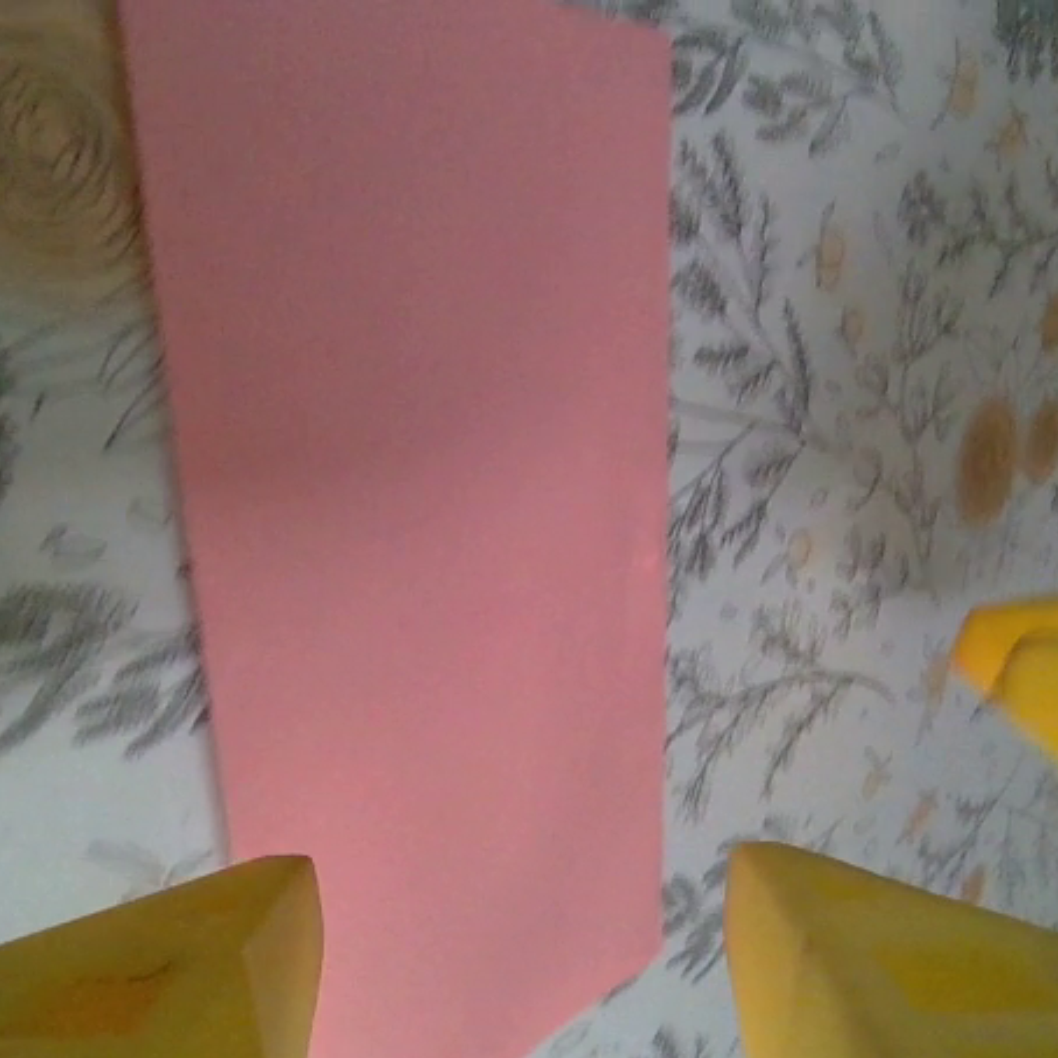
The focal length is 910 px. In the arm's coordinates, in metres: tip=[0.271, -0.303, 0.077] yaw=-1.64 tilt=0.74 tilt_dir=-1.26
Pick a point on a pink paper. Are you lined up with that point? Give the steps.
Pink paper: at (408, 196)
Where the gripper would land if lowered vertically: (268, 731)
Error right in the picture ≈ 0.027 m
Error up in the picture ≈ 0.079 m
Picture right, in the arm's axes = (cos(yaw), sin(yaw)) = (cos(-1.64), sin(-1.64)) = (-0.069, -0.998)
Picture up, in the arm's axes = (-sin(yaw), cos(yaw)) = (0.998, -0.069)
Move = error right × picture right + error up × picture up = 0.027 × (-0.069, -0.998) + 0.079 × (0.998, -0.069) = (0.077, -0.032) m
Goal = tip + move = (0.271, -0.303) + (0.077, -0.032) = (0.348, -0.335) m
Length of the move = √(0.077² + (-0.032)²) = 0.083 m
Lined up (within 0.02 m)? 0.083 ≥ 0.02, so no
